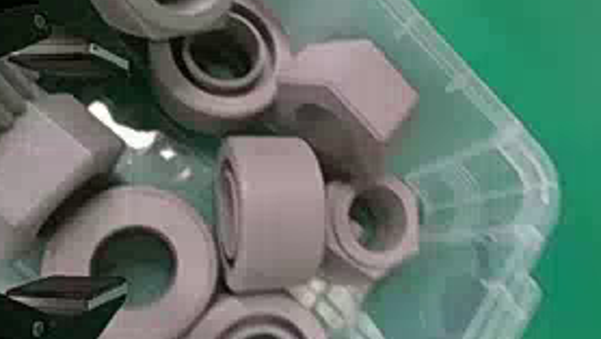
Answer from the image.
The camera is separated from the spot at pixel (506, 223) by 0.295 m.
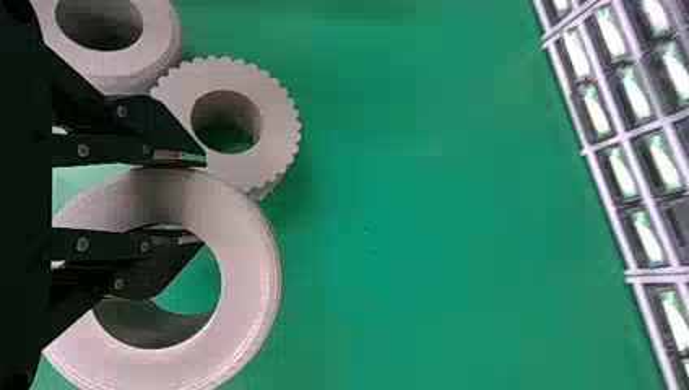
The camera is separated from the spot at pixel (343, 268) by 0.303 m.
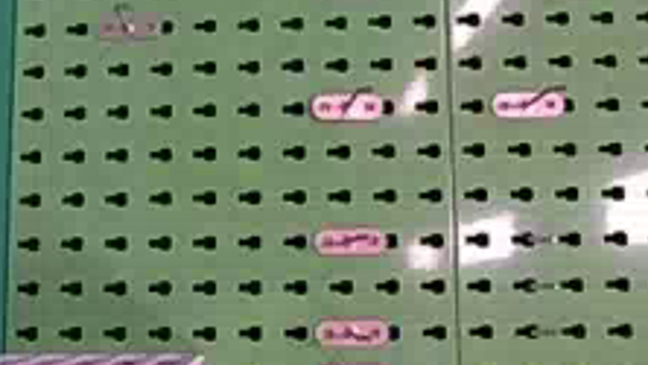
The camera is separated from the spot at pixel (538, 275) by 0.704 m.
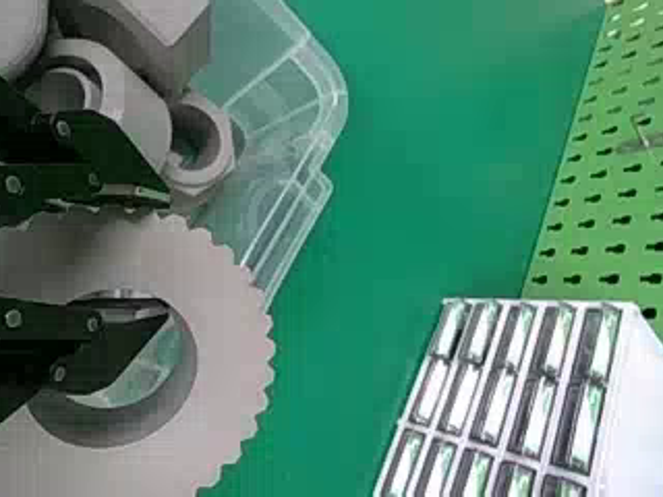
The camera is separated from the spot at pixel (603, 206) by 0.655 m.
